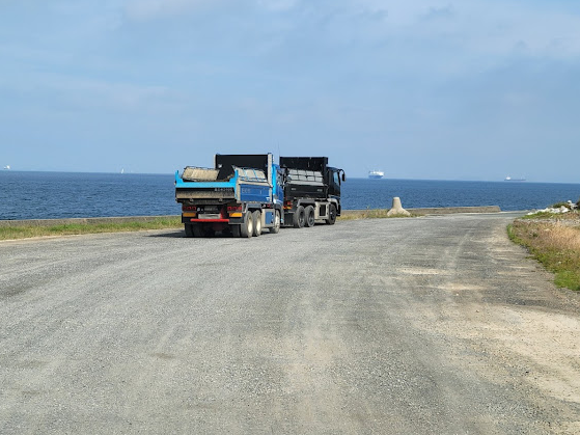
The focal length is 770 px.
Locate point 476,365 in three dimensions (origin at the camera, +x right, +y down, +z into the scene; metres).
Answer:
(2.06, 1.63, 8.51)

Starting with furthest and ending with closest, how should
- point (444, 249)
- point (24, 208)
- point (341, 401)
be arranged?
point (24, 208)
point (444, 249)
point (341, 401)

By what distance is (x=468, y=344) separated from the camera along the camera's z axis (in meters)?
9.65

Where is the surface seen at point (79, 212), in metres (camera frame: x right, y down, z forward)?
(-18.09, -0.45, 66.00)

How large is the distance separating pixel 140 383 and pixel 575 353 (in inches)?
209

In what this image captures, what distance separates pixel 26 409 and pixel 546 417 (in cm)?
443

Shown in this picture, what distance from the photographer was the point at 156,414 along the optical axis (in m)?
6.39

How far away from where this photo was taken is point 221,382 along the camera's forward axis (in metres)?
7.46

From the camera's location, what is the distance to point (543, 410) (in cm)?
689

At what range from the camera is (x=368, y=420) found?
638cm

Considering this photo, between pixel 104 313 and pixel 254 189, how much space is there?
689 inches

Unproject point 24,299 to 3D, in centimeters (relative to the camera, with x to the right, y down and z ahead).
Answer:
(-415, 128, 1203)

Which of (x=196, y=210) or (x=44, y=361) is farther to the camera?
(x=196, y=210)

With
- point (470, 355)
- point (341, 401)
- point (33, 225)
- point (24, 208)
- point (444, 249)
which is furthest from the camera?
point (24, 208)

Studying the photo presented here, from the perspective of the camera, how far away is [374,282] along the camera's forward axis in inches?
597

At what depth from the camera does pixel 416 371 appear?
8.15m

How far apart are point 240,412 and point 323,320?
14.9 ft

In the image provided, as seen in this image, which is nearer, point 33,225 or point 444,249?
point 444,249

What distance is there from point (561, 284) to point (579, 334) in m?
5.31

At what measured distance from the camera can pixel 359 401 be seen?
22.8 feet

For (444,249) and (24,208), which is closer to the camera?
(444,249)

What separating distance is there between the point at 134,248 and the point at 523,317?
11.9m

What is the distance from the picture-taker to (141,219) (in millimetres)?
35482
